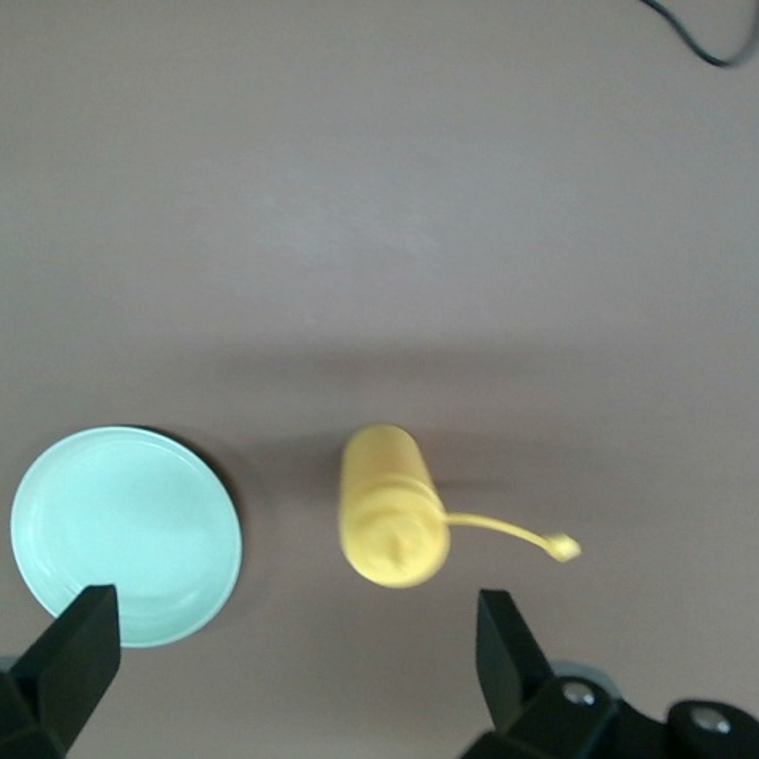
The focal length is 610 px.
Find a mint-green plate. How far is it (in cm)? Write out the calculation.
Location: (120, 506)
Opposite edges: (19, 486), (235, 580)
Span in pixels = sqrt((235 - 19)**2 + (580 - 486)**2) = 236 px
True span ~ 20.0 cm
Depth = focal length * true span / span in pixels = 610 * 20.0 / 236 = 51.7 cm
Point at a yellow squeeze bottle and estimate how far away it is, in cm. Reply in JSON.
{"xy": [394, 521], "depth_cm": 35.3}
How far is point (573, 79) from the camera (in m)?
0.468
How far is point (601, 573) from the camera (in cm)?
52.9
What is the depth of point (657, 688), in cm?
54.5
